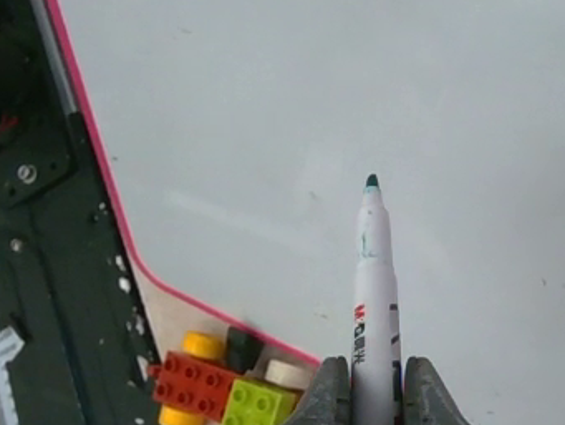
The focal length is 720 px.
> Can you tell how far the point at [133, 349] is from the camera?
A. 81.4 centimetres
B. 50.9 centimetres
B
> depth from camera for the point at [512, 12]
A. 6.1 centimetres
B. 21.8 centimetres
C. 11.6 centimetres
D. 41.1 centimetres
B
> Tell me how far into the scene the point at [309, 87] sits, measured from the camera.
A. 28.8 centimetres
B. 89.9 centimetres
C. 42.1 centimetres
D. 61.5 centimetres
A
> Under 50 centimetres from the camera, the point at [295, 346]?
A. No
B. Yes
B
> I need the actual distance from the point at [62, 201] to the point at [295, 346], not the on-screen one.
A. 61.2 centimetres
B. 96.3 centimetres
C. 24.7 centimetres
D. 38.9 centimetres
C
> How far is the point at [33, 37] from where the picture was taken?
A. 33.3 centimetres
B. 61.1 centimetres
B
